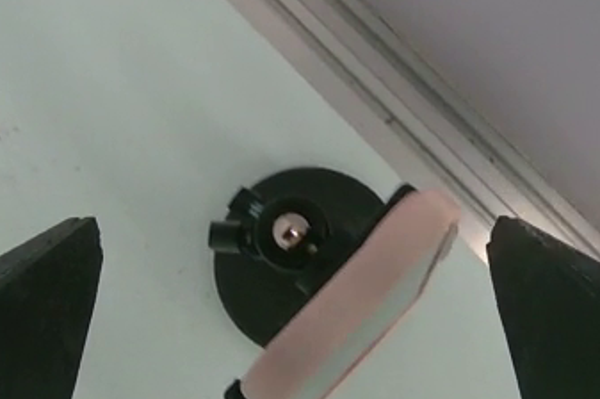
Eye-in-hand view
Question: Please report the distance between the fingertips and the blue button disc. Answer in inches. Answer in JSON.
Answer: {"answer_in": null}

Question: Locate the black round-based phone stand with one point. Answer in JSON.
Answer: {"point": [289, 255]}

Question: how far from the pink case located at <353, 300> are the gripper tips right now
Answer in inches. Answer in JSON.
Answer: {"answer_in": 1.4}

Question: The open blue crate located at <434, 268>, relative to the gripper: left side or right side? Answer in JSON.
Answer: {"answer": null}

